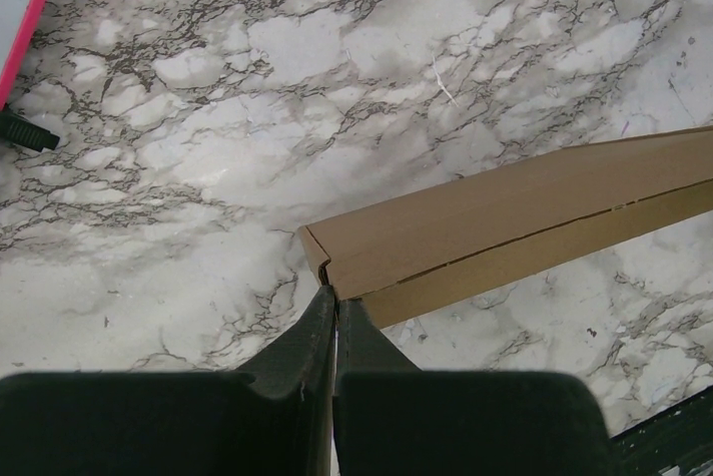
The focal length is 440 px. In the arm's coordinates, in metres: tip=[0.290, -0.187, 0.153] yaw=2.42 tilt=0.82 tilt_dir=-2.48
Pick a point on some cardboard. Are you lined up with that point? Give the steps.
Cardboard: at (415, 253)
Where the gripper would land if lowered straight down: (307, 255)
Error right in the picture ≈ 0.026 m
Error up in the picture ≈ 0.015 m
Picture right, in the arm's axes = (cos(yaw), sin(yaw)) = (cos(2.42), sin(2.42)) = (-0.751, 0.661)
Picture up, in the arm's axes = (-sin(yaw), cos(yaw)) = (-0.661, -0.751)
Move = error right × picture right + error up × picture up = 0.026 × (-0.751, 0.661) + 0.015 × (-0.661, -0.751) = (-0.029, 0.006) m
New position = tip + move = (0.290, -0.187) + (-0.029, 0.006) = (0.261, -0.181) m
Distance to move = √((-0.029)² + 0.006²) = 0.030 m
Lined up (within 0.02 m)? 0.030 ≥ 0.02, so no
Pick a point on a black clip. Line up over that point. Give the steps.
Black clip: at (2, 124)
Where the gripper would land if lowered straight down: (307, 255)
Error right in the picture ≈ -0.155 m
Error up in the picture ≈ 0.073 m
Picture right, in the arm's axes = (cos(yaw), sin(yaw)) = (cos(2.42), sin(2.42)) = (-0.751, 0.661)
Picture up, in the arm's axes = (-sin(yaw), cos(yaw)) = (-0.661, -0.751)
Move = error right × picture right + error up × picture up = -0.155 × (-0.751, 0.661) + 0.073 × (-0.661, -0.751) = (0.068, -0.157) m
New position = tip + move = (0.290, -0.187) + (0.068, -0.157) = (0.358, -0.344) m
Distance to move = √(0.068² + (-0.157)²) = 0.171 m
Lined up to begin with (within 0.02 m)? 0.171 ≥ 0.02, so no
